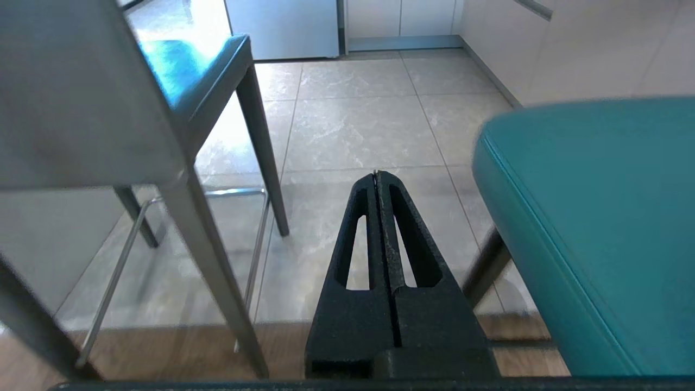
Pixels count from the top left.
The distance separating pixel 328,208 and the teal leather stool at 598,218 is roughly 95 centimeters.
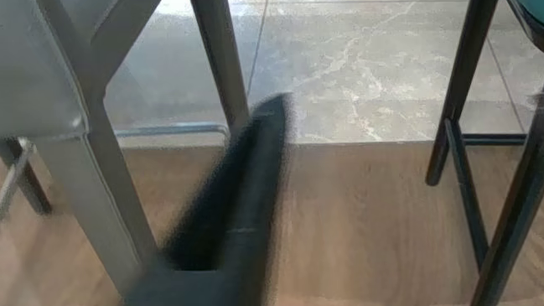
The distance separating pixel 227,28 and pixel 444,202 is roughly 51 centimeters.
